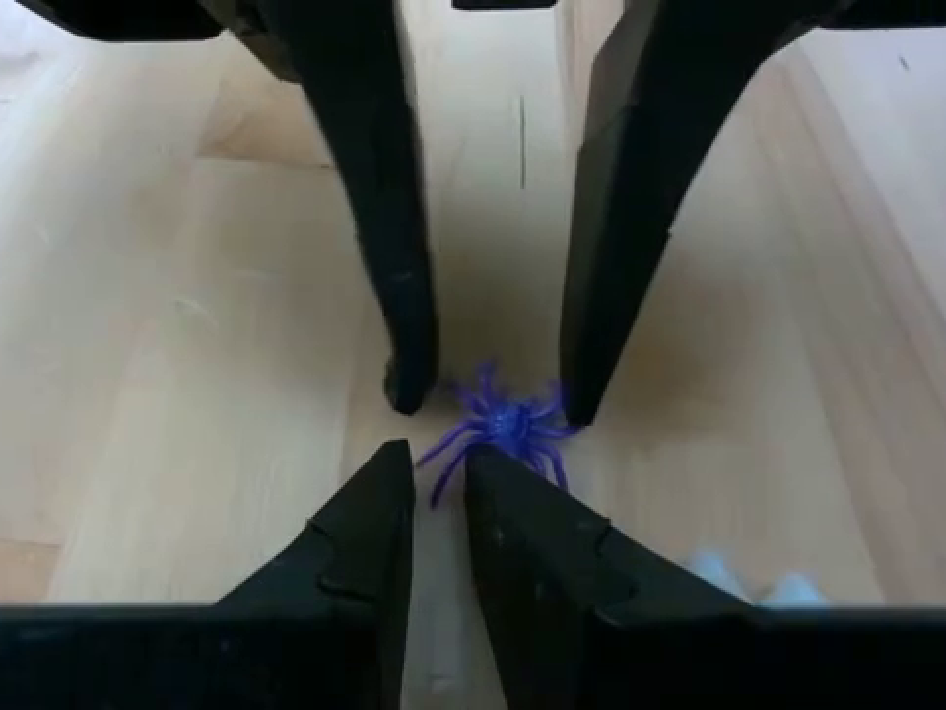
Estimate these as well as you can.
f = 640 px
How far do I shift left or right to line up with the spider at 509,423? From here, 1.3 cm right.
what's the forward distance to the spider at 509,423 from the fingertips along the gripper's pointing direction Around 0.9 cm forward.
